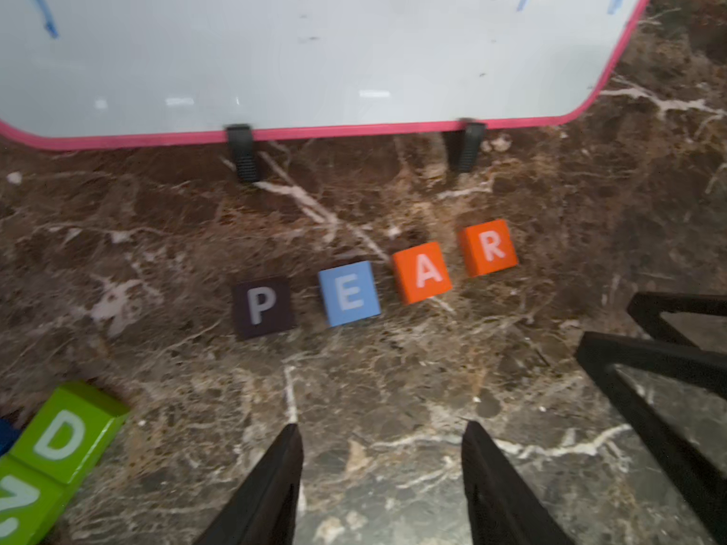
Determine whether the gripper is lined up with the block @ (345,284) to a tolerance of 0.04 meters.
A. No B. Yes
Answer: B
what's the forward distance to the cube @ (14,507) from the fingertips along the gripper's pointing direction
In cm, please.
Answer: 1.4 centimeters
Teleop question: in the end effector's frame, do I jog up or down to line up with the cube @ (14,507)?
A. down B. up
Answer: A
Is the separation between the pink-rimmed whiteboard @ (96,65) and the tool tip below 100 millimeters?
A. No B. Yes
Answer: A
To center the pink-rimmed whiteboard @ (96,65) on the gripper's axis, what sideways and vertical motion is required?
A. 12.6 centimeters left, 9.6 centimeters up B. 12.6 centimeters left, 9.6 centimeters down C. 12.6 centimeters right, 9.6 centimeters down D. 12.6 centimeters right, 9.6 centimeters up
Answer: A
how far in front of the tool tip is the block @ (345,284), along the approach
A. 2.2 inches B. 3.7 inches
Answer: B
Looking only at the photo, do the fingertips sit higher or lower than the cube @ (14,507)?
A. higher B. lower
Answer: A
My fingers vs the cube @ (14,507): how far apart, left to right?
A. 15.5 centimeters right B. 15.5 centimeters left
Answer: B
